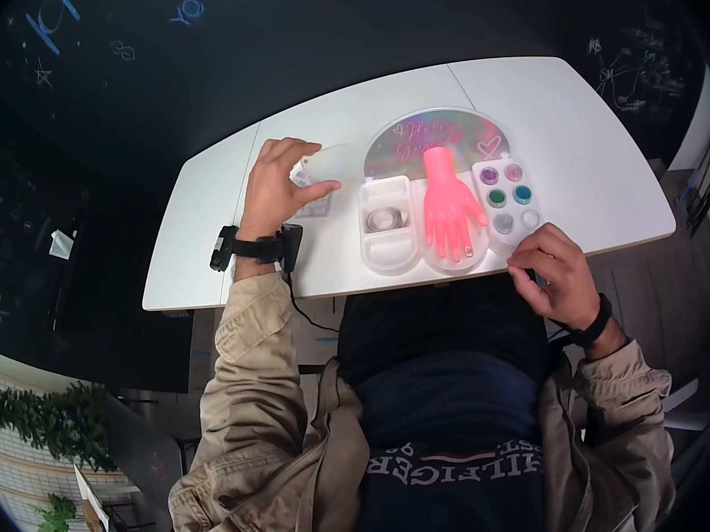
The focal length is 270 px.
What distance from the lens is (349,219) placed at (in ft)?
1.627

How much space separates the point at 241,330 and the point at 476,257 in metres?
0.346

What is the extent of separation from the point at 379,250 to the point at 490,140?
0.251 m

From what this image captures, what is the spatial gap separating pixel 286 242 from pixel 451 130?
29.3 cm

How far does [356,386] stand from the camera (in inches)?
16.30

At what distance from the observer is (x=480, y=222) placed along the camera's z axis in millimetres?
346

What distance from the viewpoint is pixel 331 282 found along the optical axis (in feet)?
1.510

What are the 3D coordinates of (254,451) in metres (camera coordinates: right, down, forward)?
(-0.093, 0.181, 0.206)

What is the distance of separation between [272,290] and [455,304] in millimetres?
305

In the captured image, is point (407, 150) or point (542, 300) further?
point (407, 150)

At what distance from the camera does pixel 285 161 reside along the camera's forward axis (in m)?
0.328

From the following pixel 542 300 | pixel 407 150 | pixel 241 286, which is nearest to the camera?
pixel 542 300

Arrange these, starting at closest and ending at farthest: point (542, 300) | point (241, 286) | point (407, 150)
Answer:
point (542, 300), point (241, 286), point (407, 150)

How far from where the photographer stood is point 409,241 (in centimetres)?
41.5

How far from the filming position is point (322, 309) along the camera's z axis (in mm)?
1282

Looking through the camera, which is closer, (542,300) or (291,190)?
(542,300)

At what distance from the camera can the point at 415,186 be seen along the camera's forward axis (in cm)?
43.8

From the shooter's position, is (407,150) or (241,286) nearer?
(241,286)

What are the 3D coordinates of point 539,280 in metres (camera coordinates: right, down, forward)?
(0.220, 0.019, 0.270)

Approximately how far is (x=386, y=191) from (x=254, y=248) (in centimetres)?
23.5

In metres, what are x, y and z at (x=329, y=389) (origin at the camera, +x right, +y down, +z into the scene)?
(-0.040, 0.206, 0.421)

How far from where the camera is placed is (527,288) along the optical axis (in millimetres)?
274

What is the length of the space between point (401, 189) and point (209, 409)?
1.467 feet
